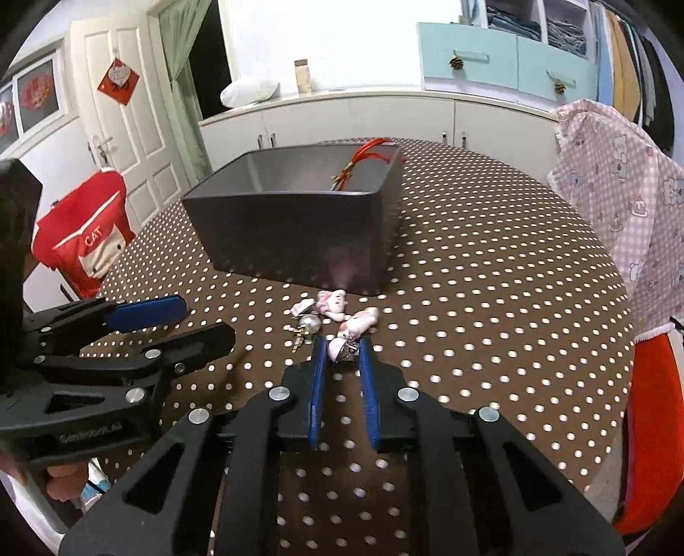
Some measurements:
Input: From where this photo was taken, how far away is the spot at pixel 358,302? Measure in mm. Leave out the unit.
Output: 158
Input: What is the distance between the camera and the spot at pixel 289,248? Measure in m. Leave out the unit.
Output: 0.154
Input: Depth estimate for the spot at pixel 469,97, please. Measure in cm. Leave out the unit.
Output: 64.6
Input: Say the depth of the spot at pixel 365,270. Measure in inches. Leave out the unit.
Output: 5.8
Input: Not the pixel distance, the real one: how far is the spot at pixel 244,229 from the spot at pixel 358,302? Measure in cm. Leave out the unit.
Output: 8.4
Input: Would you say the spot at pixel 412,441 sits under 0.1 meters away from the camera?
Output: Yep.
